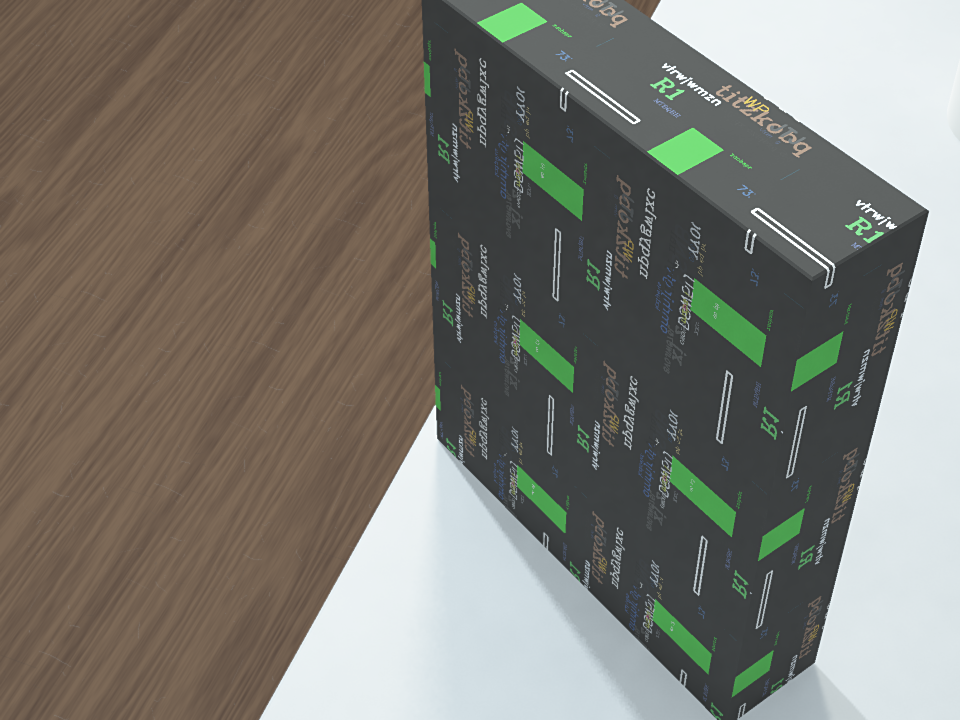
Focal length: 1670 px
Q: How much more distant than the spot at pixel (939, 432) is the spot at pixel (185, 174)? A rough figure will do. Write numbers in words.
A: One hundred fifty-two centimetres.
Q: Of the spot at pixel (539, 91) and the spot at pixel (754, 701), which has the smaller depth?
A: The spot at pixel (539, 91).
Q: What is the depth value of the spot at pixel (666, 194)? A rough figure will do. Write numbers in words.
A: Fifty-six centimetres.
Q: Estimate the true distance between the spot at pixel (939, 432) and the spot at pixel (859, 532). A rough figure will do. Write numbers in words.
A: Eight centimetres.
Q: Tell me the distance between the camera and the spot at pixel (227, 151). A rough figure will do. Write numbers in words.
A: Two hundred thirty-nine centimetres.
Q: Find the distance between the spot at pixel (859, 532) and the camera. A rough figure will do. Write numbers in words.
A: Seventy-eight centimetres.
